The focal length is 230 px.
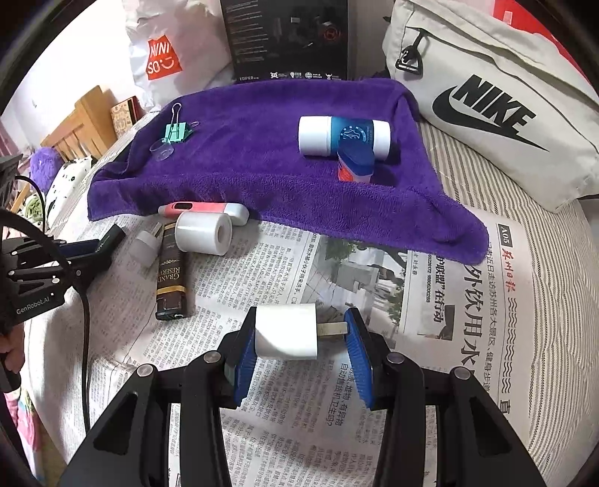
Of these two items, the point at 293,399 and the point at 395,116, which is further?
the point at 395,116

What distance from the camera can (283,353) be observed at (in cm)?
9.7

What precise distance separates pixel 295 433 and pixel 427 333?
0.09 metres

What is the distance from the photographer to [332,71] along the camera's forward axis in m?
0.29

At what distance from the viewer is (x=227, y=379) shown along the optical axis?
70 millimetres

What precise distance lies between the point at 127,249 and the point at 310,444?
0.21 metres

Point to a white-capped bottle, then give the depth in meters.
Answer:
(344,135), 0.163 meters

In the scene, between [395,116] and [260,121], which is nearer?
[395,116]

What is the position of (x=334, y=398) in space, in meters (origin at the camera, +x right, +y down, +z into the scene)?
(0.016, 0.075, 0.103)

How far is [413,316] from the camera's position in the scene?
0.402ft

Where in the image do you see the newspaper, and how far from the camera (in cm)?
[262,270], 14.7 cm

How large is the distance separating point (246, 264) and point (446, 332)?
13.5 centimetres

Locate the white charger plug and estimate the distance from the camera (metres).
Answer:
(286, 332), 0.097 metres

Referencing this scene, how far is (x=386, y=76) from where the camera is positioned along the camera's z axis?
11.03 inches

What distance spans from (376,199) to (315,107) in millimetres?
196

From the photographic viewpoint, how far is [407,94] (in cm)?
19.9

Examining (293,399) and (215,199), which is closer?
(293,399)

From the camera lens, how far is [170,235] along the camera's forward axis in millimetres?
155

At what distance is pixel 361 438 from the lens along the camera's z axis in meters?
0.09

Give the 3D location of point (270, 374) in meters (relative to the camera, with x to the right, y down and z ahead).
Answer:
(-0.019, 0.065, 0.112)
